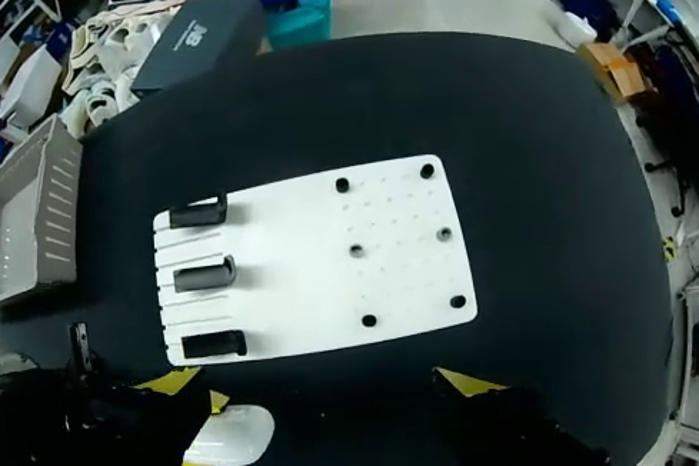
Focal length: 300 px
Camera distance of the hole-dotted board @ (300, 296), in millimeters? 260mm
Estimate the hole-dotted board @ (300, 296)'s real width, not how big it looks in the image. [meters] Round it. 0.16m
